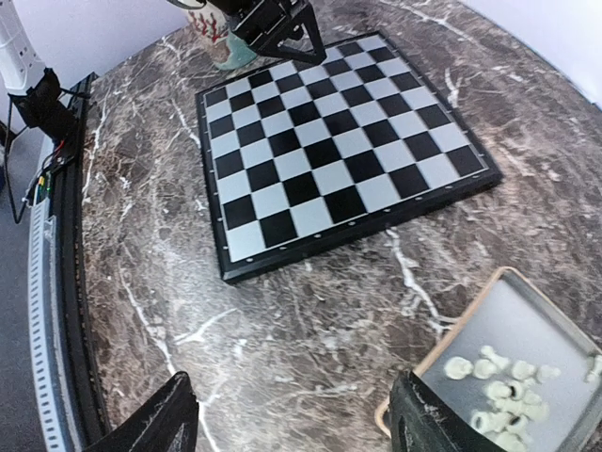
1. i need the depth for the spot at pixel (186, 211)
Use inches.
Approx. 13.5 inches
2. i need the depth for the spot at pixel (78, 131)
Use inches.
Approx. 18.9 inches
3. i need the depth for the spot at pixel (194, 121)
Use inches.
Approx. 16.2 inches
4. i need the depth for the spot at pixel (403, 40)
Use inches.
Approx. 15.6 inches
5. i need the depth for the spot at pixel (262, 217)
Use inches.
Approx. 11.7 inches
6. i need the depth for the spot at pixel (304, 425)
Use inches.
Approx. 8.9 inches
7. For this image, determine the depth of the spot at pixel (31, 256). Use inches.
Approx. 15.0 inches
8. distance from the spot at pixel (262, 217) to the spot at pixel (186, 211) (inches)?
Approx. 4.0 inches
